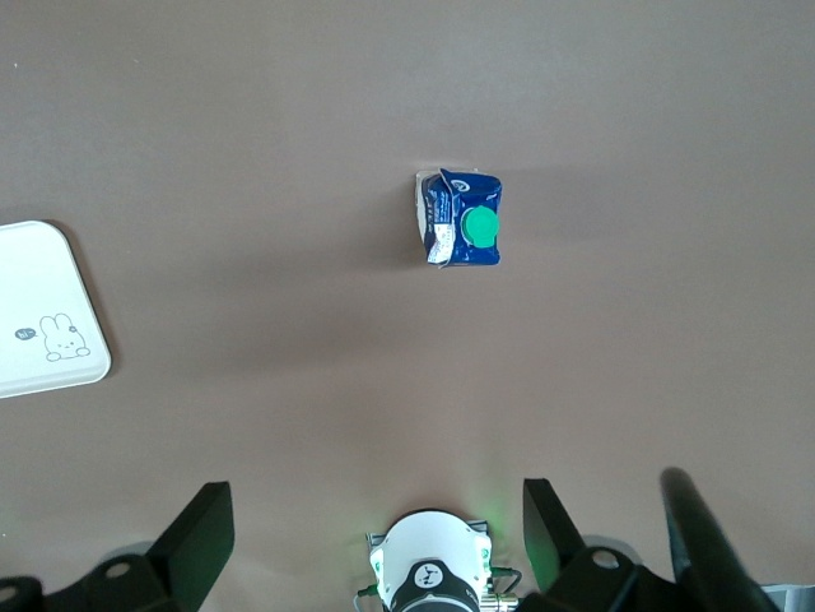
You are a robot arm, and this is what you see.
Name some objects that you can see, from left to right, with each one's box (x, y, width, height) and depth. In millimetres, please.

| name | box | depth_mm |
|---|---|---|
| white plastic tray | [0, 222, 111, 176] | 648 |
| blue milk carton | [416, 168, 86, 98] | 418 |

